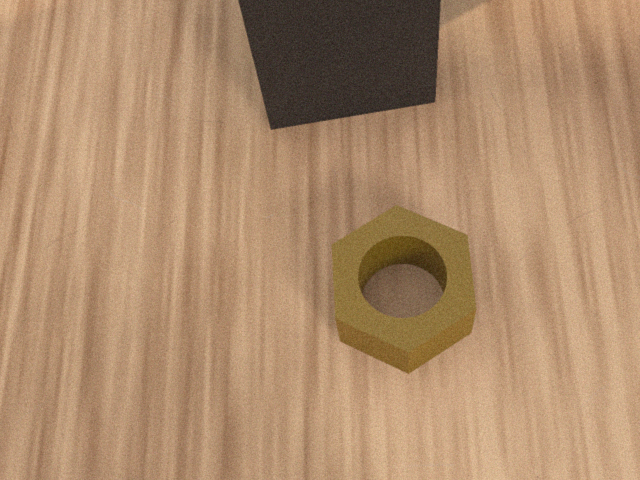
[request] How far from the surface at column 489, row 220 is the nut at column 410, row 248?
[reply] The distance is about 3.1 centimetres.
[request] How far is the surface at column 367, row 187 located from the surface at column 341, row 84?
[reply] Best guess: 3.3 centimetres.
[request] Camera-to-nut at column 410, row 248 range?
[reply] Roughly 27.0 centimetres from the viewpoint.
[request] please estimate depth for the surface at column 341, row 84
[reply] 28.6 centimetres.
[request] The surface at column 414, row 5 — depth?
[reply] The depth is 25.7 centimetres.
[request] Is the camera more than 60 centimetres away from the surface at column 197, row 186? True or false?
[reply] false
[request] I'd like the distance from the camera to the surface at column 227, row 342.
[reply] The camera is 27.5 centimetres from the surface at column 227, row 342.
